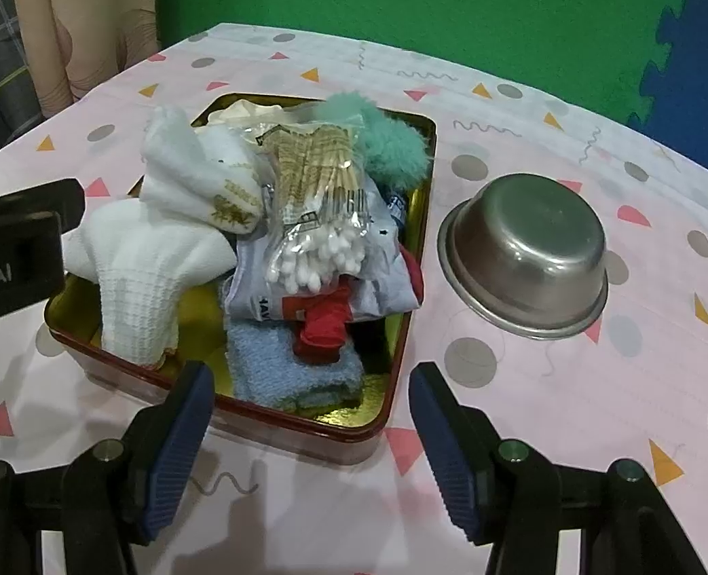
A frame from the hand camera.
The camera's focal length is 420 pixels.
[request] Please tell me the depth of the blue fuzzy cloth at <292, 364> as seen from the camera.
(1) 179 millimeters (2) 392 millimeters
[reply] 1
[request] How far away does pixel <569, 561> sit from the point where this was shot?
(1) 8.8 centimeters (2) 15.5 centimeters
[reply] 2
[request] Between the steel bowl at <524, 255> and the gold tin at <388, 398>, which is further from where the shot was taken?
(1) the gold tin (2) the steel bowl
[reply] 2
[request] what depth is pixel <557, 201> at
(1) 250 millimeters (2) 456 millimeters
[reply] 1
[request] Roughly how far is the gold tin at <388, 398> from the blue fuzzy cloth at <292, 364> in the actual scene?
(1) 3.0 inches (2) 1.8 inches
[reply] 2
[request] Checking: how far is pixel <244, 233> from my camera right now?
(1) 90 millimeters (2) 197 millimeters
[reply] 2
